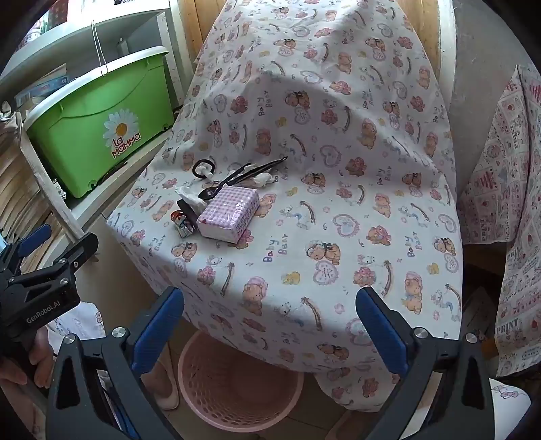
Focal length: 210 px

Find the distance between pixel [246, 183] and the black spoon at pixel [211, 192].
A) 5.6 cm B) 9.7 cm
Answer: A) 5.6 cm
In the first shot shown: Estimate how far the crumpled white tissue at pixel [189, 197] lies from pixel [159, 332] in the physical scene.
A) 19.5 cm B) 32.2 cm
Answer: A) 19.5 cm
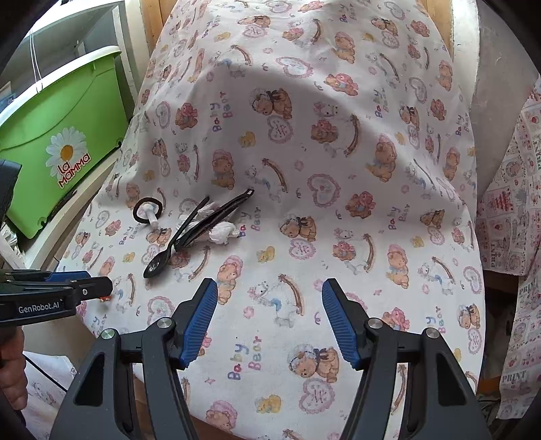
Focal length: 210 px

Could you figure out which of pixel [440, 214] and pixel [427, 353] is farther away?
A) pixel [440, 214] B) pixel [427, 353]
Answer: A) pixel [440, 214]
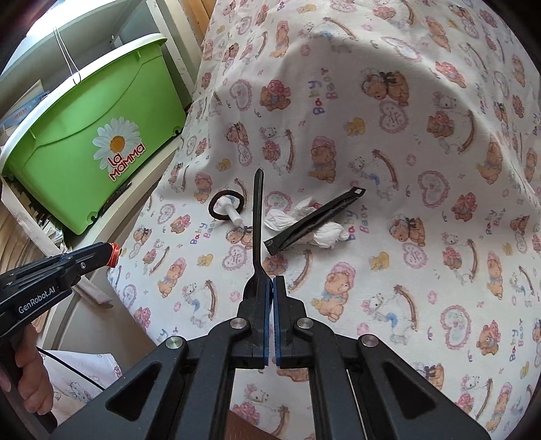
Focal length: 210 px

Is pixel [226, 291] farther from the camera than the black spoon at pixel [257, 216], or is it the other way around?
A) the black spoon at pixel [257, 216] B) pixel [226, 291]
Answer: B) pixel [226, 291]
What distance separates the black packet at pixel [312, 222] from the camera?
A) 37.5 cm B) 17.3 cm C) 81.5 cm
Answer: B) 17.3 cm
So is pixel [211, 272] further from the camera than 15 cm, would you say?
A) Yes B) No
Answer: A) Yes
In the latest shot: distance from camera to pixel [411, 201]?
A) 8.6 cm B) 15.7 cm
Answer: B) 15.7 cm
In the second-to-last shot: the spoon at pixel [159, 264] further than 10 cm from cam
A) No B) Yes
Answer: B) Yes
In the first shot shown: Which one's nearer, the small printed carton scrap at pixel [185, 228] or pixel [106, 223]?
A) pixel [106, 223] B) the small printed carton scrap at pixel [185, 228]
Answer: B) the small printed carton scrap at pixel [185, 228]
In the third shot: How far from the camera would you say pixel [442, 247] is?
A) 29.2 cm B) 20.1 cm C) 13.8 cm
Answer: C) 13.8 cm
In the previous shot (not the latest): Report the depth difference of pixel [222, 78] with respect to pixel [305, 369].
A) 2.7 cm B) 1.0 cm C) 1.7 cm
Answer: A) 2.7 cm
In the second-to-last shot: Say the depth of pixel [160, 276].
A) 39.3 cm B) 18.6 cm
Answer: B) 18.6 cm
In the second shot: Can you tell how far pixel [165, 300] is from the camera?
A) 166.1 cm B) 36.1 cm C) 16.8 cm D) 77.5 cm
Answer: C) 16.8 cm
